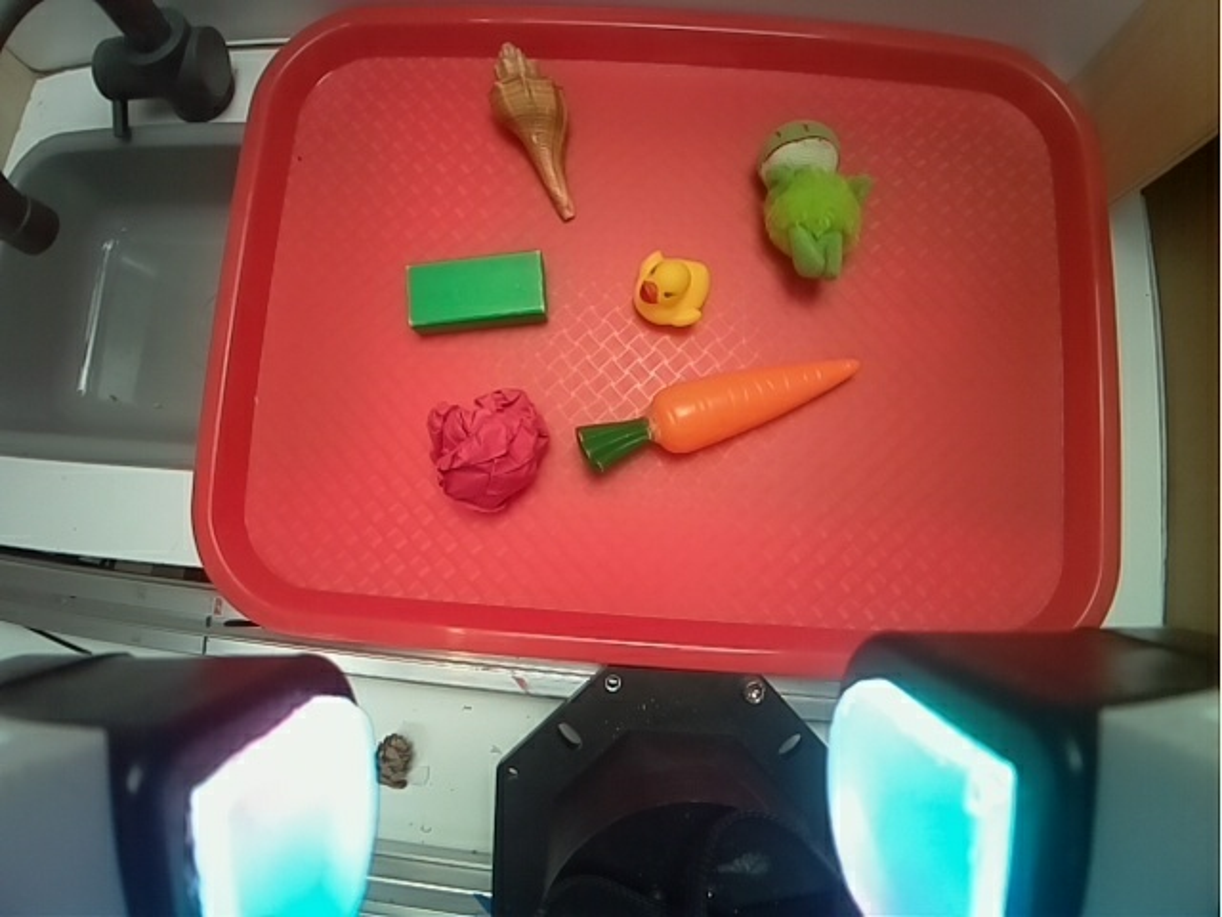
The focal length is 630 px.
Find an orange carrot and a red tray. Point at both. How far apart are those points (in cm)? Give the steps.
Orange carrot: at (728, 409), depth ~ 26.4 cm
Red tray: at (266, 556), depth ~ 28.7 cm
Difference in the image plane ~ 21.8 cm
Depth difference = 28.7 - 26.4 = 2.3 cm
Distance = sqrt(difference in the image plane**2 + depth difference**2) = sqrt(21.8**2 + 2.3**2) = 21.9 cm
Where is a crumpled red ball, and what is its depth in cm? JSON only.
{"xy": [485, 447], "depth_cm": 24.3}
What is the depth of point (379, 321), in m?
0.29
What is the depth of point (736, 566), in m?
0.28
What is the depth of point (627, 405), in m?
0.28
